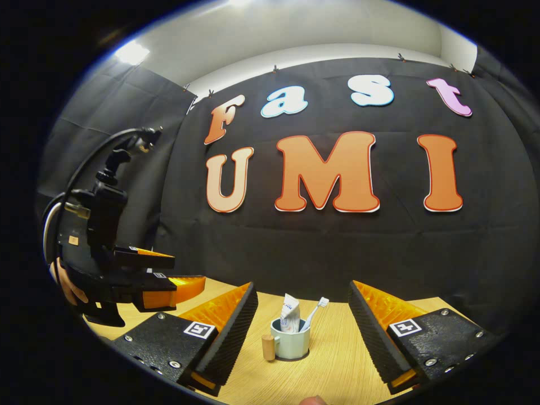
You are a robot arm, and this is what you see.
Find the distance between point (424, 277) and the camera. I'd estimate 15.1 inches.
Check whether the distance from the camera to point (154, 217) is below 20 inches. No
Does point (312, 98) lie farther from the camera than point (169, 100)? No
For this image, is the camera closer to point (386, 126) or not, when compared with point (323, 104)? Yes
